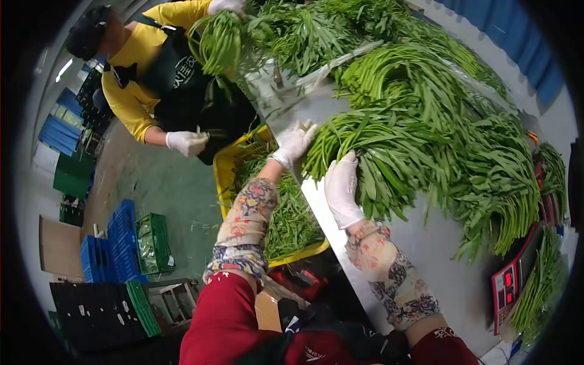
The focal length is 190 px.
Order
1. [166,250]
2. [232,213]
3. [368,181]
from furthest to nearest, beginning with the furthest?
[166,250] > [368,181] > [232,213]

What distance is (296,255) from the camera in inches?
26.21

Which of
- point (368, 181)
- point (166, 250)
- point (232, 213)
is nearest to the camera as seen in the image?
point (232, 213)

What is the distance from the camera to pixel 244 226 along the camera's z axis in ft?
0.959

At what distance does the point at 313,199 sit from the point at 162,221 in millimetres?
1759

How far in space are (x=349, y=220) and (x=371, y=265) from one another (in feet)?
0.296

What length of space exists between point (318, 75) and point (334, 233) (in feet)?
1.597

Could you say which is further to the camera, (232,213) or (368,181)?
(368,181)

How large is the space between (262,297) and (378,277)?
441mm

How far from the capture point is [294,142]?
0.428 m

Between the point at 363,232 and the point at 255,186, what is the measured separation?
20.6 centimetres

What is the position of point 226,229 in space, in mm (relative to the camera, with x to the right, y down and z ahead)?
(-116, 72, 282)

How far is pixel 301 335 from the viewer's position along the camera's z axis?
21.2 centimetres

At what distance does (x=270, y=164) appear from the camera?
1.299 ft

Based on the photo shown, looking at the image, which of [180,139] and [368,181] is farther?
[180,139]

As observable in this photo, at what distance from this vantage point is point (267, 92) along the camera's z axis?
2.004 ft

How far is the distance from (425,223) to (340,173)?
282mm

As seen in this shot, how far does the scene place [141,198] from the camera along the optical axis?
1.631 meters

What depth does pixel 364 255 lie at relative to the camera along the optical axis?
289 millimetres

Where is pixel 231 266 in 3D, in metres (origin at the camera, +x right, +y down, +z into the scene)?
(-0.091, 0.112, 0.228)

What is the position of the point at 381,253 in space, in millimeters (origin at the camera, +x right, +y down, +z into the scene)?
(138, 112, 268)

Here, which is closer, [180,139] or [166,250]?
[180,139]

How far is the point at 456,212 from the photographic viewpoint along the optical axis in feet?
1.219
